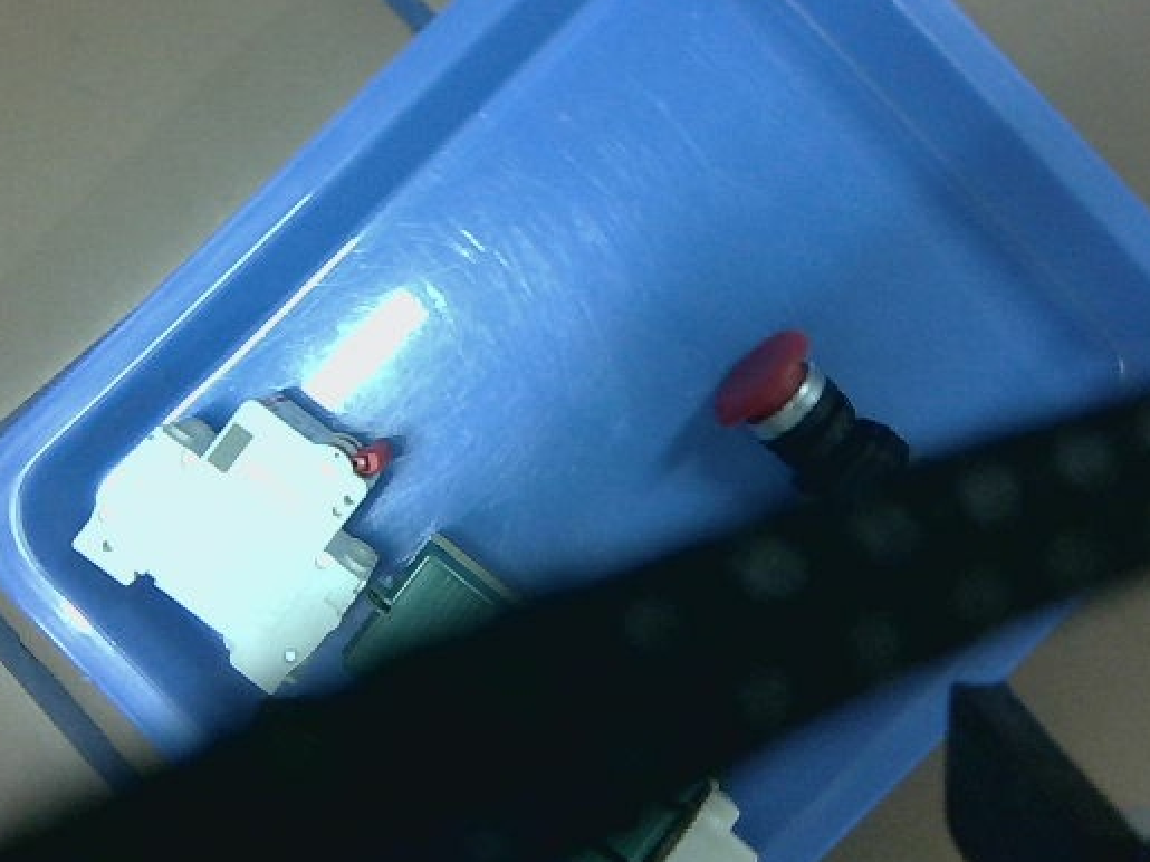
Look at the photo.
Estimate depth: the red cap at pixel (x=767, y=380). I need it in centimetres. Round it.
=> About 30 centimetres
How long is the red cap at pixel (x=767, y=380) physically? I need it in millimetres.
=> About 36 millimetres
